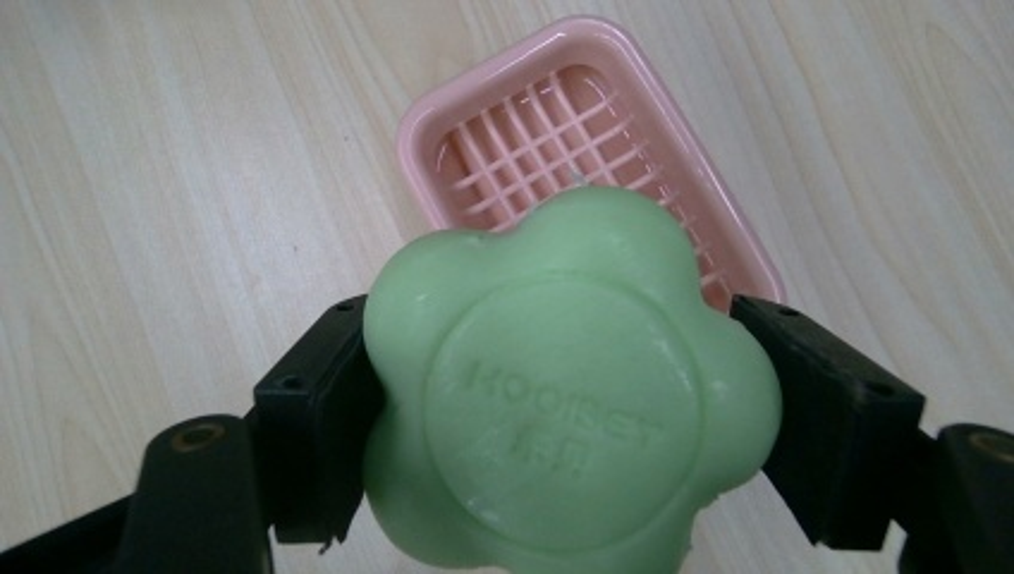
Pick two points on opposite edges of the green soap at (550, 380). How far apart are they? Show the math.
Real size ≈ 5.6 cm
Edge pixels: (381, 380), (776, 380)
Size in the image = 776 - 381 = 395 px
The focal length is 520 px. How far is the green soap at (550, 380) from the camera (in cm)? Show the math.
Depth = focal length * real size / size in the image = 520 * 5.6 / 395 = 7.4 cm
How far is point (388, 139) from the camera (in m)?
0.196
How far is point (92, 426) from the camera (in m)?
0.192
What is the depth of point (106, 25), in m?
0.204
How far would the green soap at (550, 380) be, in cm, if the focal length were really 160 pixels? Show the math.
Depth = focal length * real size / size in the image = 160 * 5.6 / 395 = 2.3 cm
